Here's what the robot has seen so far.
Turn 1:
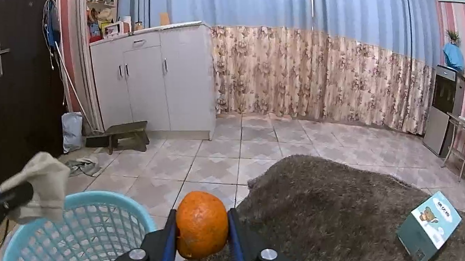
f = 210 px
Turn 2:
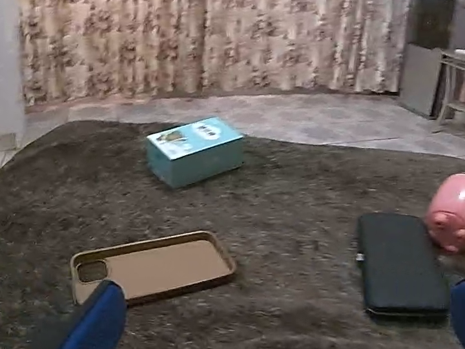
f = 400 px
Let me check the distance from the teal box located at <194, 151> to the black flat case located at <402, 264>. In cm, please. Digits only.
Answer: 27.6
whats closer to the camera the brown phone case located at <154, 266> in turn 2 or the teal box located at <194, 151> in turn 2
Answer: brown phone case
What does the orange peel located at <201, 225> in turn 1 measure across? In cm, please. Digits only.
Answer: 2.6
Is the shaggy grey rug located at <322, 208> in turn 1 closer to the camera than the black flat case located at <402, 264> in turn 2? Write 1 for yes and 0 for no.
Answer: 1
